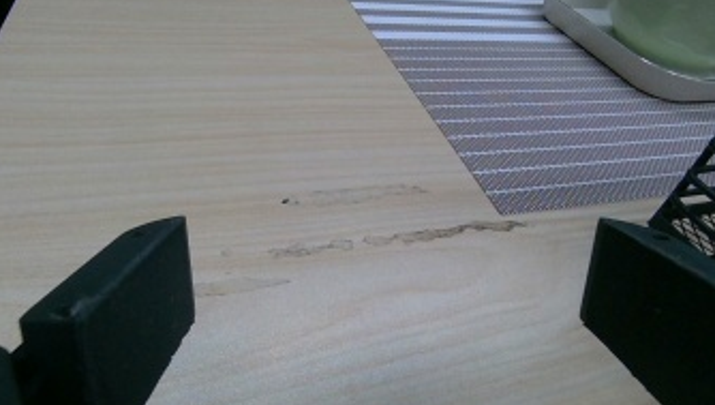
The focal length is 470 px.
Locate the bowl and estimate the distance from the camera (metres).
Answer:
(696,3), 0.275 metres

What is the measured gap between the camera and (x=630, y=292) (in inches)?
3.24

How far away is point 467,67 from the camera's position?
280 mm

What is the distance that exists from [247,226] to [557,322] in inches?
4.32

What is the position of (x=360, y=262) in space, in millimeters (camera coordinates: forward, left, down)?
(159, -1, 21)

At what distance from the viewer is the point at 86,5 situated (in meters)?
0.270

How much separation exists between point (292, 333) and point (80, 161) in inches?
4.30

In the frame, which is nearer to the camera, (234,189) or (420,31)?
(234,189)

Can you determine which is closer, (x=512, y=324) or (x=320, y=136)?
(x=512, y=324)

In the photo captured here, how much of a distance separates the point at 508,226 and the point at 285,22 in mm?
192

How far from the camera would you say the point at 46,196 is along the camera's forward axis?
0.160m

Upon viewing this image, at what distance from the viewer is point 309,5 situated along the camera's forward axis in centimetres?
31.4

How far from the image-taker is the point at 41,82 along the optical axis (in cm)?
20.8

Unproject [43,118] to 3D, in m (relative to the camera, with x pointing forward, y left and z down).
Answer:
(0.190, 0.131, -0.035)

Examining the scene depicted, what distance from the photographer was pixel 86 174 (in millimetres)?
170

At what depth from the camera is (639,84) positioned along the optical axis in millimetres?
290

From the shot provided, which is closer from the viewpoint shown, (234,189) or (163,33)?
(234,189)

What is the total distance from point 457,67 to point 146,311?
246 millimetres
